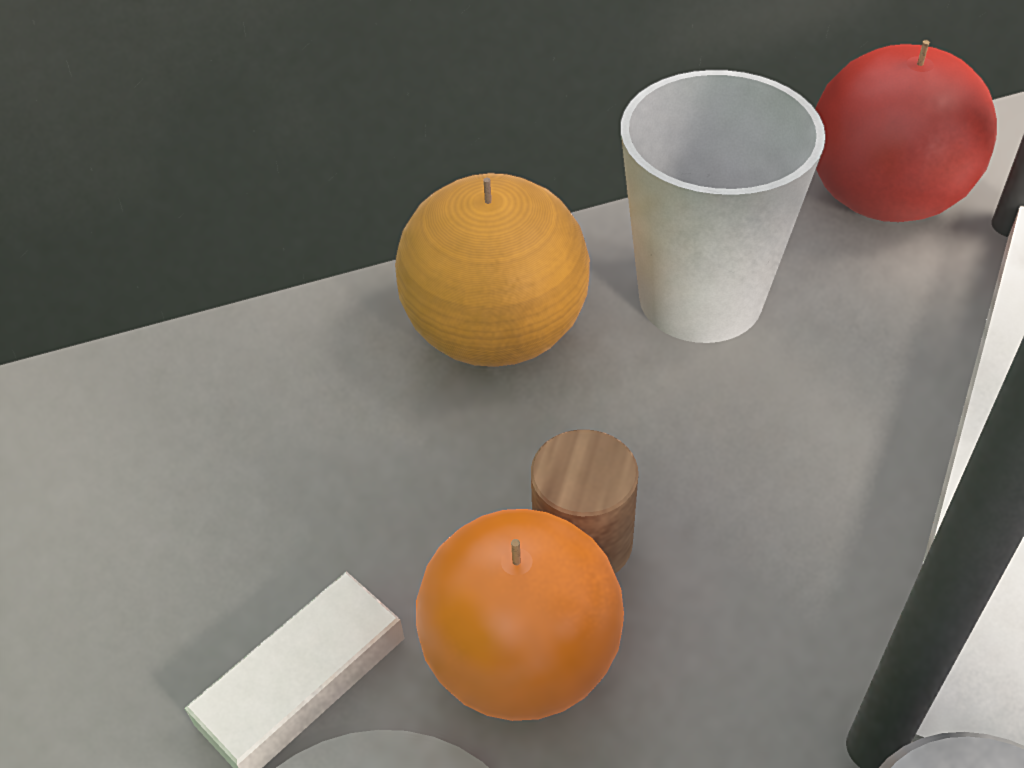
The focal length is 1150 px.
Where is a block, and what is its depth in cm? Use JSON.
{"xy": [295, 674], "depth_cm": 36.2}
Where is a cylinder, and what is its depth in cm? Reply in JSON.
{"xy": [589, 488], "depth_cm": 37.1}
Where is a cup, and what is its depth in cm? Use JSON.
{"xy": [708, 231], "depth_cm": 41.2}
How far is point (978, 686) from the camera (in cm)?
34.9
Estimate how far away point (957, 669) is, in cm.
35.3
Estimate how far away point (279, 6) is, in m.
0.686
